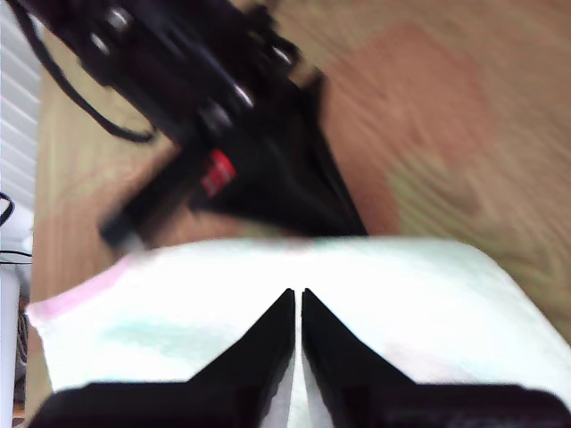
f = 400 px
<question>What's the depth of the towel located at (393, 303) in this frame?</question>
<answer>18.4 centimetres</answer>
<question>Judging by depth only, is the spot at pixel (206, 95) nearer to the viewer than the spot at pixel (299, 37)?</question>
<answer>yes</answer>
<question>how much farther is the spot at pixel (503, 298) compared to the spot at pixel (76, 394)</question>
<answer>11.4 centimetres</answer>
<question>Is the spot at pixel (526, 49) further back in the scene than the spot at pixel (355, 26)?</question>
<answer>no</answer>
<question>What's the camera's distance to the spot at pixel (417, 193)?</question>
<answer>20.9 centimetres</answer>
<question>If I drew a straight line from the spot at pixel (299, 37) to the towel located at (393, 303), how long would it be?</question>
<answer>21.7 centimetres</answer>
